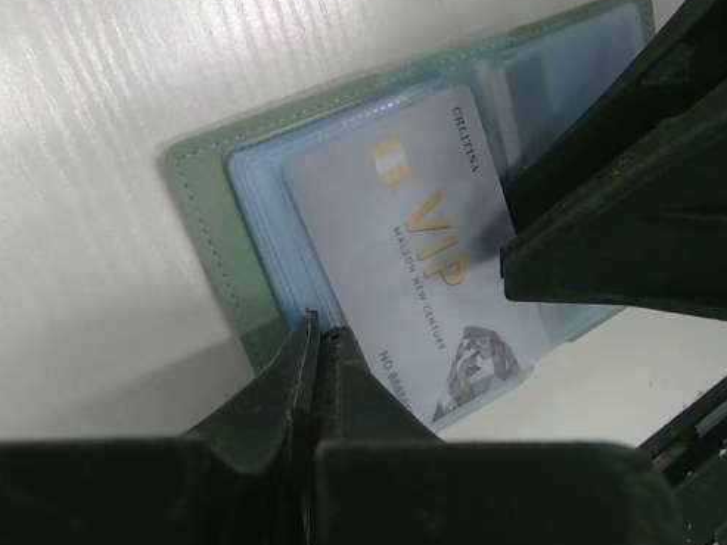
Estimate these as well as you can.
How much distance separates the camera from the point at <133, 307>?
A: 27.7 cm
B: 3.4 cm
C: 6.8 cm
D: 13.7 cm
D
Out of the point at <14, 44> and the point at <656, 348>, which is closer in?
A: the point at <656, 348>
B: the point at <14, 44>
B
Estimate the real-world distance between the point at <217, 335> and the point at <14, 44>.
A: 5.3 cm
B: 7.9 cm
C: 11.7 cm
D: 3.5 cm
B
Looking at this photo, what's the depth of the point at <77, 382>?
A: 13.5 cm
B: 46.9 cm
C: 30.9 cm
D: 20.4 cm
A
